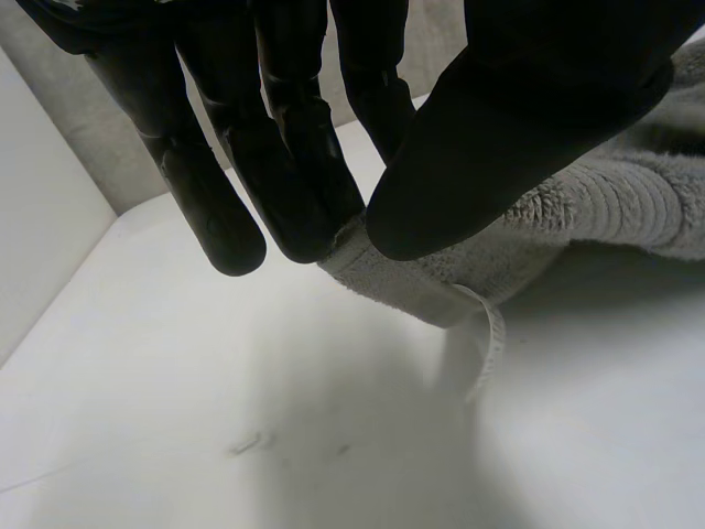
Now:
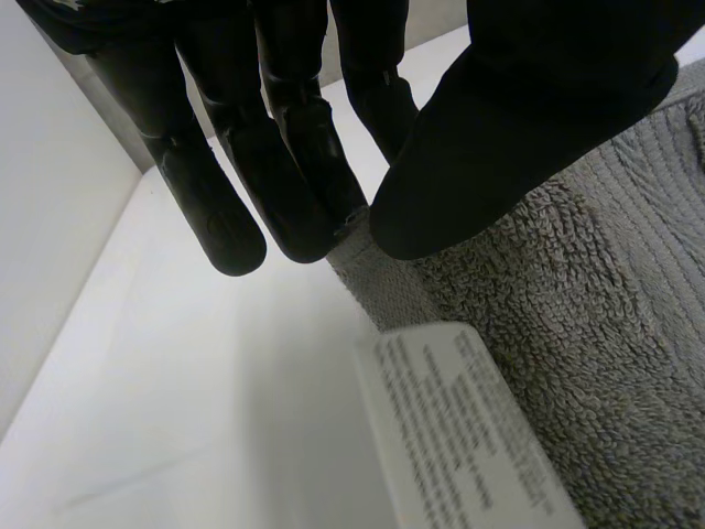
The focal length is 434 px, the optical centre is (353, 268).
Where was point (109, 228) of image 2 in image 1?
[74, 267]
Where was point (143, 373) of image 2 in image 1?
[62, 397]
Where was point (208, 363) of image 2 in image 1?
[114, 391]
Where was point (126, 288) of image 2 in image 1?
[72, 322]
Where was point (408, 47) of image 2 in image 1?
hidden
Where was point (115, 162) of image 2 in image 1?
[90, 207]
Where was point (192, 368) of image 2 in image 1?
[100, 395]
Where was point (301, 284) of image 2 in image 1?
[204, 328]
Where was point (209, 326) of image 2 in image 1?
[125, 360]
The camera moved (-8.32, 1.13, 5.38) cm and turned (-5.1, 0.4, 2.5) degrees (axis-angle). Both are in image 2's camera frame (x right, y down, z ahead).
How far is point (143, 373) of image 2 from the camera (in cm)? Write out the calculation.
Same point in image 1: (62, 397)
Lens distortion: small
With the camera's turn undone = (62, 397) rotated by (5.1, -0.4, -2.5) degrees = (69, 369)
Parallax in x = 69 − 143 = -74 px
Pixels from centre = 69 − 353 = -284 px
Depth = (focal length × move right − pixels from centre × move ahead) / parallax = (434 × (-8.32) − (-284) × 5.38) / (-74) = (-3610.88 − (-1527.92)) / (-74) = -2082.96 / (-74) = 28.1 cm
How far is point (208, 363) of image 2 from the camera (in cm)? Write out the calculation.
Same point in image 1: (114, 391)
Lens distortion: small
With the camera's turn undone = (114, 391) rotated by (5.1, -0.4, -2.5) degrees = (120, 361)
Parallax in x = 120 − 208 = -88 px
Pixels from centre = 120 − 353 = -233 px
Depth = (focal length × move right − pixels from centre × move ahead) / parallax = (434 × (-8.32) − (-233) × 5.38) / (-88) = (-3610.88 − (-1253.54)) / (-88) = -2357.34 / (-88) = 26.8 cm
